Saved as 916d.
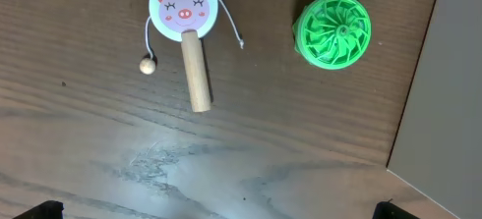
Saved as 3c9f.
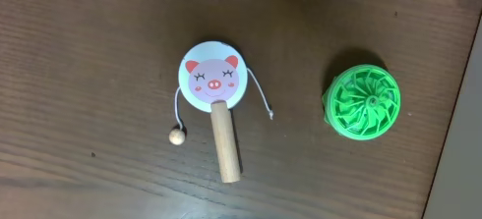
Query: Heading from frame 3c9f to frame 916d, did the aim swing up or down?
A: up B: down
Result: B
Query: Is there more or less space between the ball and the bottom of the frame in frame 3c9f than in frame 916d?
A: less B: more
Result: A
